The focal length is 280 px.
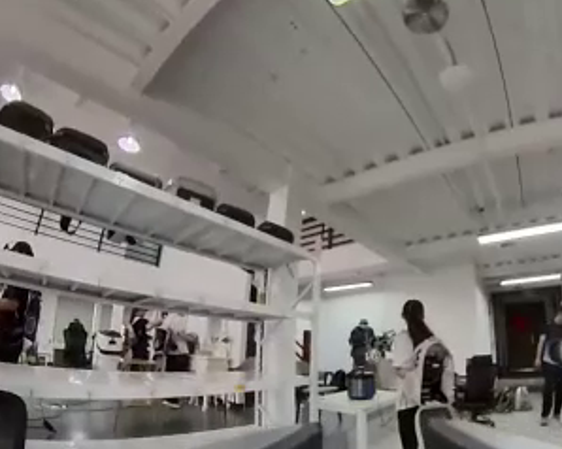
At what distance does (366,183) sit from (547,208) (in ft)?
7.97

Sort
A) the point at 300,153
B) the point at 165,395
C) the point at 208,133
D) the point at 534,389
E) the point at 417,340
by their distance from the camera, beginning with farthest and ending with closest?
the point at 534,389
the point at 300,153
the point at 208,133
the point at 417,340
the point at 165,395

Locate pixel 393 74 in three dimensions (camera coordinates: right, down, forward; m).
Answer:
(0.665, -1.017, 1.730)

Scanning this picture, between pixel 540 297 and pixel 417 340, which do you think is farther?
pixel 540 297

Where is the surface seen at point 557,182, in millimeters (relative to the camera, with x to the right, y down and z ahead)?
(2787, -628, 2112)

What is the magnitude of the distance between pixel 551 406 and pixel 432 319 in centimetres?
255.9

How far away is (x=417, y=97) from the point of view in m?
1.84

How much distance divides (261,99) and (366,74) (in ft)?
2.53

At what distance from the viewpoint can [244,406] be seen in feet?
12.23

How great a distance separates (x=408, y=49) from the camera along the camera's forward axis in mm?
1543

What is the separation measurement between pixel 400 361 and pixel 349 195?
169.2 centimetres

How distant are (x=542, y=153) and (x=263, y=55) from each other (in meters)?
2.42

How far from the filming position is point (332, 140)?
8.040ft

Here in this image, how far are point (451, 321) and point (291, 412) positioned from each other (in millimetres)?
3768

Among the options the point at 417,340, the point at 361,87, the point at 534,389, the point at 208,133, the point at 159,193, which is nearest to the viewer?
the point at 159,193

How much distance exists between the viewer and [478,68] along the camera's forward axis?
1491mm

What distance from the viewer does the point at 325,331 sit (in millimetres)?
5774

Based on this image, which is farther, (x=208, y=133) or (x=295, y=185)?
(x=295, y=185)

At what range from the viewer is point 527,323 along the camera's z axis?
4.04 m

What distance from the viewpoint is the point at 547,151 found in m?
1.85

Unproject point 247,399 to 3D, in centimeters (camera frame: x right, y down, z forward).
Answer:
(-61.5, 248.7, 377.6)

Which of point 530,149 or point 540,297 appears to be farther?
point 540,297

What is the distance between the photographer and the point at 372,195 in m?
3.16
